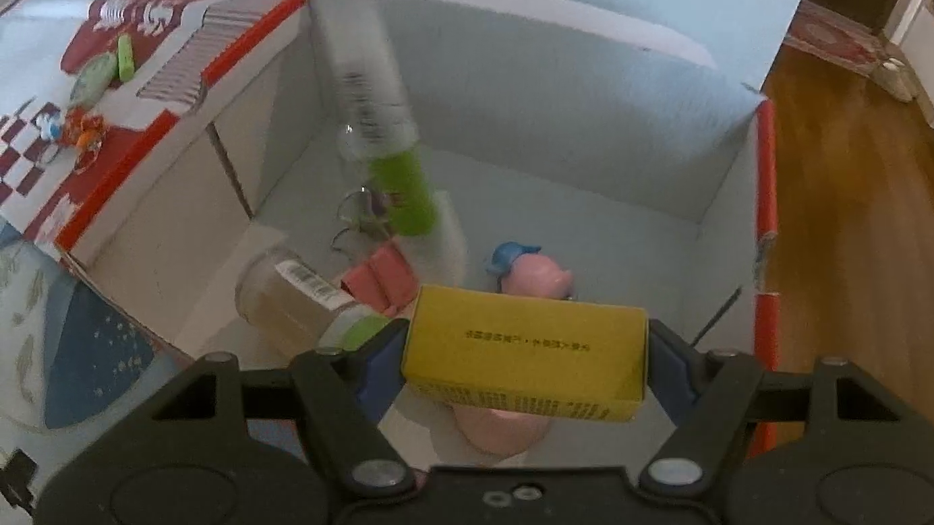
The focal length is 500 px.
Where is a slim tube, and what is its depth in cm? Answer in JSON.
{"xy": [378, 129], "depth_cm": 14.6}
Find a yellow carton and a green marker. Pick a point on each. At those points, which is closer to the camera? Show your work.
Yellow carton: pixel (527, 345), depth ≈ 11.9 cm
Green marker: pixel (125, 58), depth ≈ 36.7 cm
Depths: 11.9 < 36.7
Closer: yellow carton
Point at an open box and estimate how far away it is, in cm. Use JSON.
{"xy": [607, 102], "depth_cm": 27.5}
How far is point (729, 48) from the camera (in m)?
1.154
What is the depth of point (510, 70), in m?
0.278
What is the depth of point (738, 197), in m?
0.236
